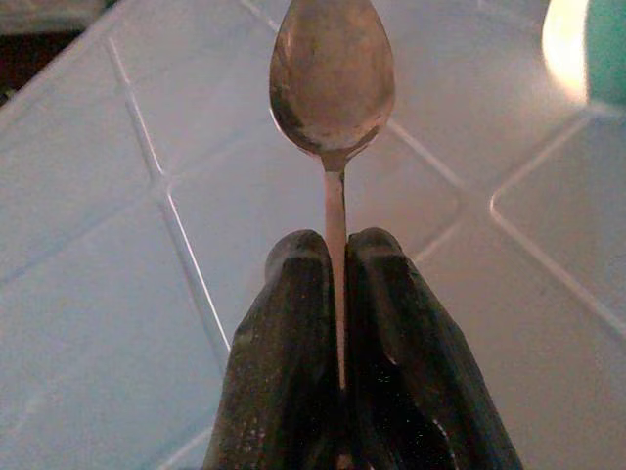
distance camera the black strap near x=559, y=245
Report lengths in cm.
This image doesn't seem to have a black strap in it.
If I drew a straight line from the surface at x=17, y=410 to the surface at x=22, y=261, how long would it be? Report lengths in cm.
approx. 6.4 cm
